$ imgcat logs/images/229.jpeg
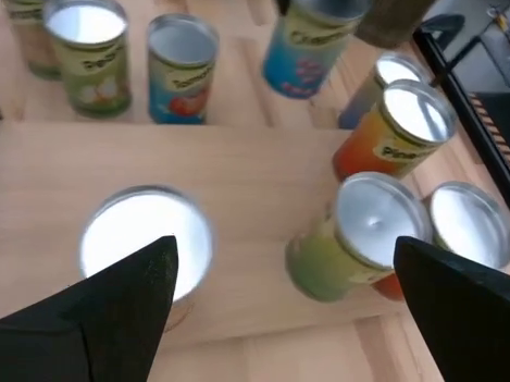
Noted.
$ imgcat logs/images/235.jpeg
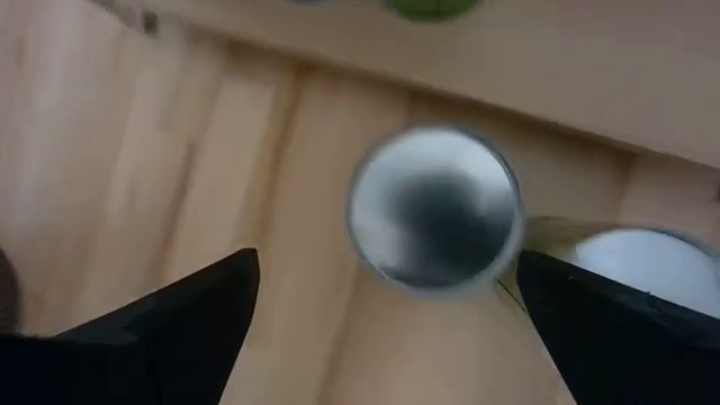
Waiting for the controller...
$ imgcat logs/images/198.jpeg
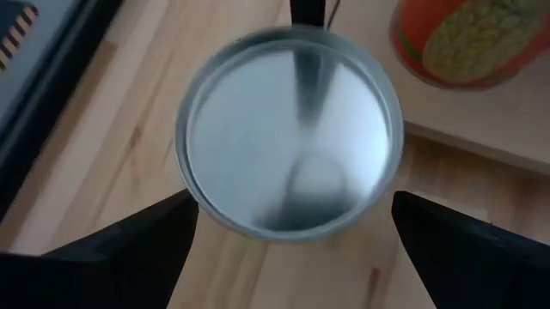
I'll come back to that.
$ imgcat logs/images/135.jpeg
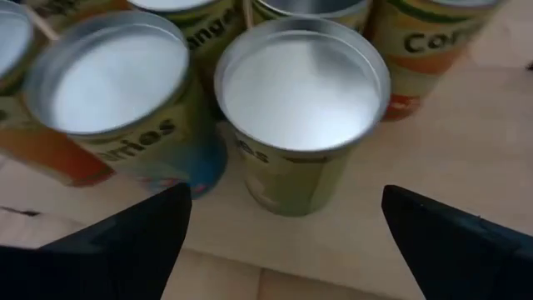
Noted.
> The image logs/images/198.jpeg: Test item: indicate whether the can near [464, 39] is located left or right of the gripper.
Right
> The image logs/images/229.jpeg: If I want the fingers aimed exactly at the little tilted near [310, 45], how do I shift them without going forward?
Right: 3.3cm, up: 6.5cm
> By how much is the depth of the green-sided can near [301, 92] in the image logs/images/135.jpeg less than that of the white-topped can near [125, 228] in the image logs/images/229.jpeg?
8.3cm
